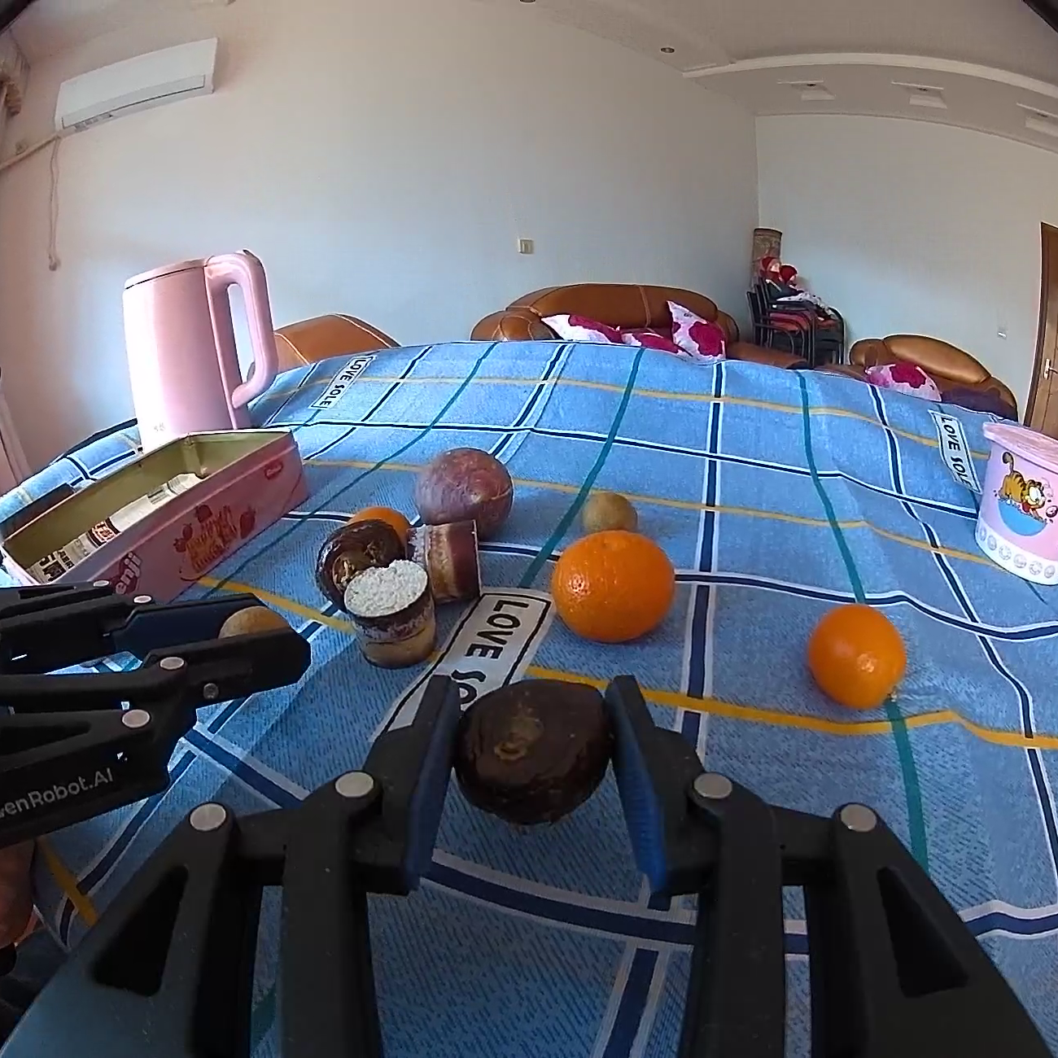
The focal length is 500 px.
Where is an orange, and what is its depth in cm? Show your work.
Position in the image: (613, 587)
Edges: (550, 586), (675, 586)
Size in the image = 675 - 550 = 125 px
True size ≈ 4.7 cm
Depth = focal length * true size / size in the image = 500 * 4.7 / 125 = 18.8 cm
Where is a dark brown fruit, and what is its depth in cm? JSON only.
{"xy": [535, 754], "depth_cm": 9.7}
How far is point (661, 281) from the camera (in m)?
3.114
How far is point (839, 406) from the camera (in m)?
0.350
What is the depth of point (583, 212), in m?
2.573
